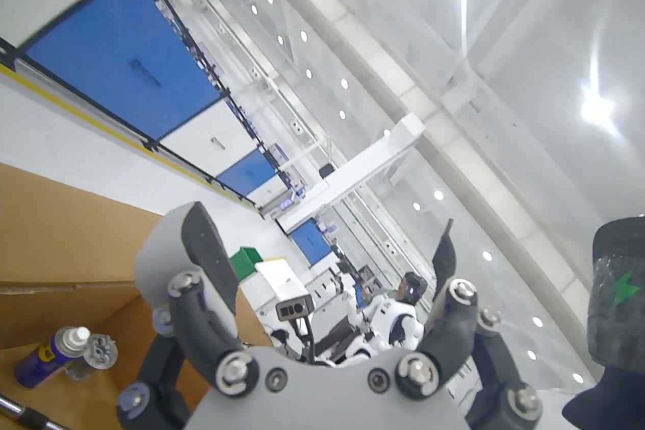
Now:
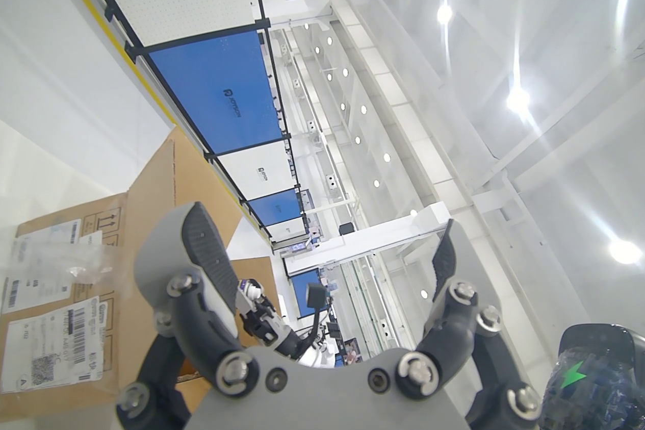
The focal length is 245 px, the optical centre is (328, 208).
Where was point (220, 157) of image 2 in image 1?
[163, 142]
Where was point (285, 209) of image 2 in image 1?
[257, 172]
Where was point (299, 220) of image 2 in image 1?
[276, 178]
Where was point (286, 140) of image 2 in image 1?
[227, 98]
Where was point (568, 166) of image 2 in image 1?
[530, 37]
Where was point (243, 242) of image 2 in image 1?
[229, 218]
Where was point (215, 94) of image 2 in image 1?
[122, 71]
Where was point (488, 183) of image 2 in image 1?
[452, 78]
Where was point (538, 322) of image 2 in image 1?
[528, 201]
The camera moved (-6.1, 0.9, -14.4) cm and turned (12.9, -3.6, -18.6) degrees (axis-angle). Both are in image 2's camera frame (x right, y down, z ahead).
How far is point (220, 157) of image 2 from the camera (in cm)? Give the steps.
Match in image 1: (163, 142)
Lens distortion: too large to triangulate
Estimated depth ~ 321.5 cm
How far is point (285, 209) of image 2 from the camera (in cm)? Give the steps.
Match in image 1: (257, 172)
Lens distortion: small
Corrected for the turn = (257, 172) rotated by (-12.9, 3.6, 18.6) degrees = (280, 209)
Shift in x = 280 - 285 = -5 px, too small to triangulate
Estimated depth ~ 487.0 cm
